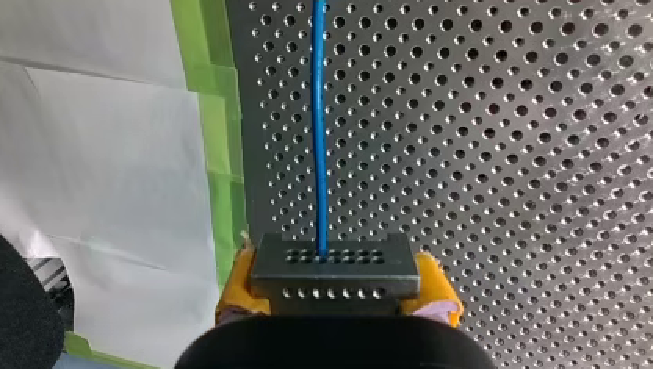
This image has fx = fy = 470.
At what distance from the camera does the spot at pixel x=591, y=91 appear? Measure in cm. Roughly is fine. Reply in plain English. The camera is 34 centimeters from the spot at pixel x=591, y=91.
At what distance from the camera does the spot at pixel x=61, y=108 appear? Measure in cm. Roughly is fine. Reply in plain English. The camera is 49 centimeters from the spot at pixel x=61, y=108.
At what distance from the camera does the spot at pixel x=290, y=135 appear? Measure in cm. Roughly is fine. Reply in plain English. The camera is 42 centimeters from the spot at pixel x=290, y=135.
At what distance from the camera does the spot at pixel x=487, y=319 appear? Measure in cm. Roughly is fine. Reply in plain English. The camera is 46 centimeters from the spot at pixel x=487, y=319.
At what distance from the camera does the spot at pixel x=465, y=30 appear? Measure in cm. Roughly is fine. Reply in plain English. The camera is 34 centimeters from the spot at pixel x=465, y=30.
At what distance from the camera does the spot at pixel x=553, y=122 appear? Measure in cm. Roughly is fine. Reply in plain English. The camera is 35 centimeters from the spot at pixel x=553, y=122.
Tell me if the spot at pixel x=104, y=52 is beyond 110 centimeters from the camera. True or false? False
